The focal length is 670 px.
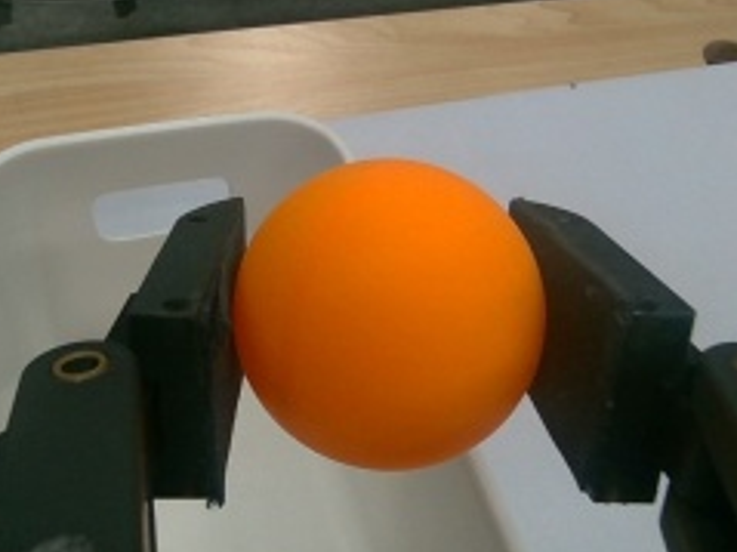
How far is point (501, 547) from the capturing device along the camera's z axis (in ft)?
0.434

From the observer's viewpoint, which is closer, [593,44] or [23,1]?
[593,44]

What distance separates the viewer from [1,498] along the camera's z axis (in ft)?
0.175

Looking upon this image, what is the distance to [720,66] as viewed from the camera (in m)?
0.405

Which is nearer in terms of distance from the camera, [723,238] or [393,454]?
[393,454]

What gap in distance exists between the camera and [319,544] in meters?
0.214

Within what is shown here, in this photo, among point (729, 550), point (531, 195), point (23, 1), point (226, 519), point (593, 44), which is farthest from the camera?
point (23, 1)

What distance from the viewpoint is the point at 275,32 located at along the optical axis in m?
0.393

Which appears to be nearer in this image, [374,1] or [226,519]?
[226,519]

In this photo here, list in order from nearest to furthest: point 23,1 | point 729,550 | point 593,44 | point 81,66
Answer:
point 729,550, point 81,66, point 593,44, point 23,1

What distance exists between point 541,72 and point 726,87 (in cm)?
10.2

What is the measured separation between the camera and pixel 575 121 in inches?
14.05

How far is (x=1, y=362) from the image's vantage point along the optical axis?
15.3 cm

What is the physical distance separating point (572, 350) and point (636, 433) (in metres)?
0.012

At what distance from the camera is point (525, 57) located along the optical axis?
418 millimetres

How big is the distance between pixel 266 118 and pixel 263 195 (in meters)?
0.030

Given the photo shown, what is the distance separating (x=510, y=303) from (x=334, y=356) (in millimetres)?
23

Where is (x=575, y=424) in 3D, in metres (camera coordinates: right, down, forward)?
(0.025, 0.018, 0.087)

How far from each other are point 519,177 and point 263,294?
261mm

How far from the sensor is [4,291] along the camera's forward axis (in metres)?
0.172

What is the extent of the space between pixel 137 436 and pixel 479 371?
0.137ft

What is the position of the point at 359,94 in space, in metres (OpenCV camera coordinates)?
(-0.006, -0.103, 0.374)

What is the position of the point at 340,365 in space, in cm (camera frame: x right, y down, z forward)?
(-0.4, 1.1, 8.2)
